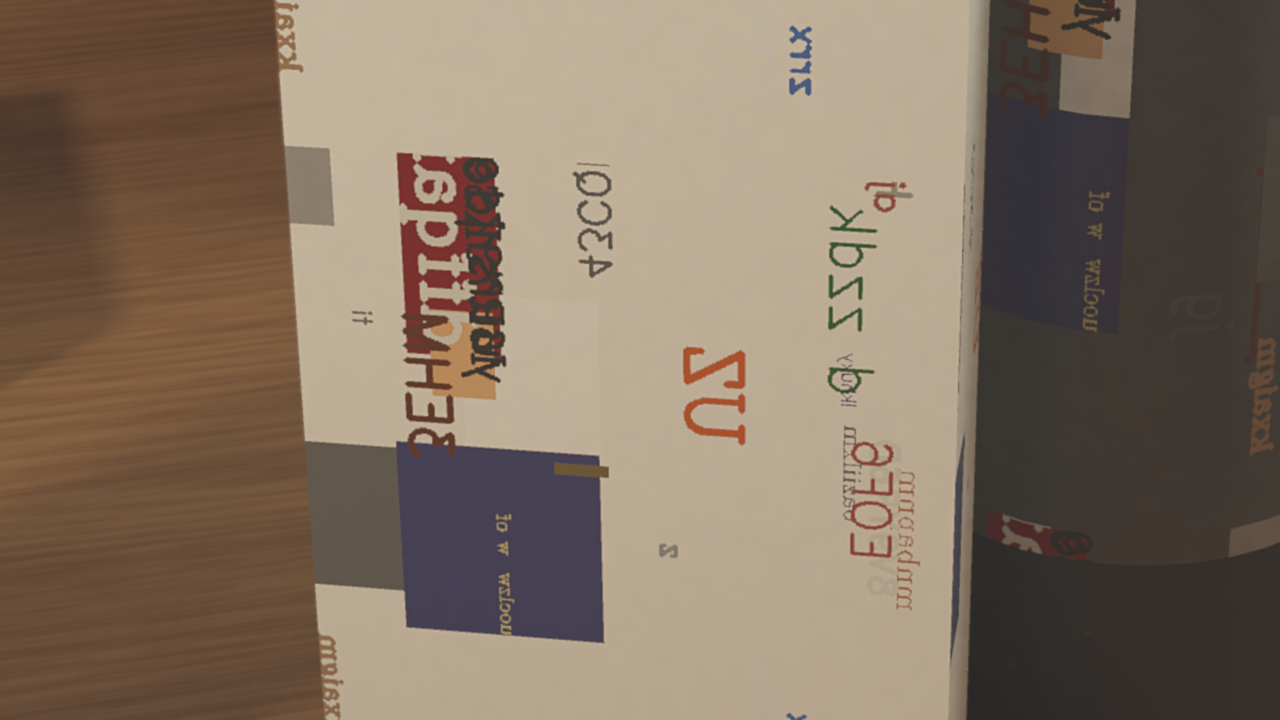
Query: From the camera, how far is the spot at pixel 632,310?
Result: I'd estimate 50.2 centimeters.
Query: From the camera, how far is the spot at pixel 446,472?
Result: I'd estimate 52.0 centimeters.
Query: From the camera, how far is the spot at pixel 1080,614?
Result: I'd estimate 56.7 centimeters.
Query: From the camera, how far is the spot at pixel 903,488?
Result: I'd estimate 50.8 centimeters.
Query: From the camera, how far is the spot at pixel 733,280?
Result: I'd estimate 49.7 centimeters.
